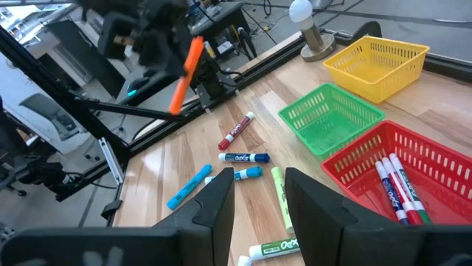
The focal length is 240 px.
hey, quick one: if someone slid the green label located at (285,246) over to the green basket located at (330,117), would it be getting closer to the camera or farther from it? farther
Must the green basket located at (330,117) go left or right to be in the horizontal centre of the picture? left
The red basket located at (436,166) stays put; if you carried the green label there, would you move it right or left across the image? right
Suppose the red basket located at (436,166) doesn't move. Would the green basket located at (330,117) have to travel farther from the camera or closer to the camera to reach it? closer
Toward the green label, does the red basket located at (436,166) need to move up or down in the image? down
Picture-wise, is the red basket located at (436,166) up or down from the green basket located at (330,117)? down
